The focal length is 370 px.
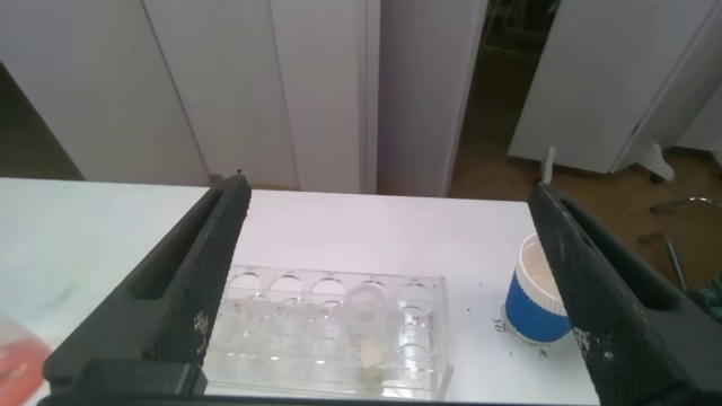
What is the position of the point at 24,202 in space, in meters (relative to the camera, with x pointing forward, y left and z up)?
(0.485, 0.448, 0.007)

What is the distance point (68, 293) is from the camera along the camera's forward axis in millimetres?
388

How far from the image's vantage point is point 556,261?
0.105 meters

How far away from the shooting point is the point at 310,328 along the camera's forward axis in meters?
0.295

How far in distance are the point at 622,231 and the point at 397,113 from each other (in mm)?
936

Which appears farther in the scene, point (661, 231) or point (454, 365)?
point (661, 231)

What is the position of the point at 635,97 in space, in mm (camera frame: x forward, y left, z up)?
(1251, -957, 379)

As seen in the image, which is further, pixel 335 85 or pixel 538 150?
pixel 538 150

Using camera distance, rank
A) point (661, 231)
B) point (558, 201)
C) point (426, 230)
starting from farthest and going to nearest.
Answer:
point (661, 231) → point (426, 230) → point (558, 201)

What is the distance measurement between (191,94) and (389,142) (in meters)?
0.732

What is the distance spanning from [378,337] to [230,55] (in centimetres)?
114.9

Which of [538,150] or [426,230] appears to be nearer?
[426,230]

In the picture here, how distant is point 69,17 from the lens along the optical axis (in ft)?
3.348

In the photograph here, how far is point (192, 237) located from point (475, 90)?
7.024 ft

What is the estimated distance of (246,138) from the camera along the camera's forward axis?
140.1 centimetres

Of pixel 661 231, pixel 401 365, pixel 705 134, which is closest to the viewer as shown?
pixel 401 365

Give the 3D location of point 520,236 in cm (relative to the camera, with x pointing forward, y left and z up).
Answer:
(43.2, -19.2, -3.4)

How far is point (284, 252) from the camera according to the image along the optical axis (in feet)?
1.386

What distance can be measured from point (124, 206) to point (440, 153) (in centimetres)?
95.7

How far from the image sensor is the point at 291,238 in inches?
17.18

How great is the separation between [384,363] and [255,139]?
48.93 inches

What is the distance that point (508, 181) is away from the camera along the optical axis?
5.029 feet

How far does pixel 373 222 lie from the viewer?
17.75 inches
